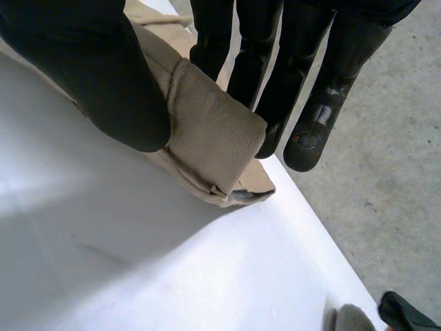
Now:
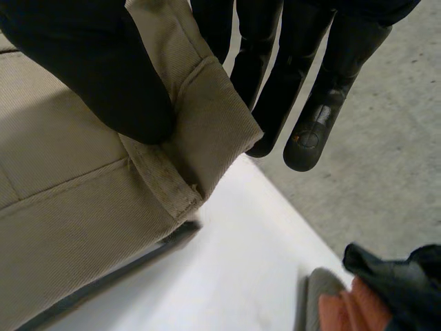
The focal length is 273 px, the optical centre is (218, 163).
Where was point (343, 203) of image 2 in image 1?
[381, 235]
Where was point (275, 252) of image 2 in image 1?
[305, 279]
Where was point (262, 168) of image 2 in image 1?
[300, 186]
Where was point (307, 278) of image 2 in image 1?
[335, 312]
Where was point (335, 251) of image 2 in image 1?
[366, 281]
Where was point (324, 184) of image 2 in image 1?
[364, 212]
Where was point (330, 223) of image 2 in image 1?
[364, 252]
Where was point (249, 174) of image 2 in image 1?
[287, 191]
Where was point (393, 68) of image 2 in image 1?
out of view
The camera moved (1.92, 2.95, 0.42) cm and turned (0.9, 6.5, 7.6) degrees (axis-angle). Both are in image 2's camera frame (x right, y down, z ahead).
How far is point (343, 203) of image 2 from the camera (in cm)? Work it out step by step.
In image 1: (381, 235)
Lens distortion: small
Corrected for the turn = (381, 235) rotated by (-0.9, -6.5, -7.6) degrees = (350, 216)
Parallax in y = 216 - 203 = 13 px
Pixels from centre = 216 - 163 = 53 px
Depth = (focal length · move down - pixels from centre · move ahead) / parallax = (273 · 2.95 - 53 · 0.42) / 13 = (805.35 - 22.26) / 13 = 783.09 / 13 = 60.2 cm
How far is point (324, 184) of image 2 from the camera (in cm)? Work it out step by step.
In image 1: (364, 212)
Lens distortion: small
Corrected for the turn = (364, 212) rotated by (-0.9, -6.5, -7.6) degrees = (332, 197)
Parallax in y = 197 - 184 = 13 px
Pixels from centre = 197 - 163 = 34 px
Depth = (focal length · move down - pixels from centre · move ahead) / parallax = (273 · 2.95 - 34 · 0.42) / 13 = (805.35 - 14.28) / 13 = 791.07 / 13 = 60.9 cm
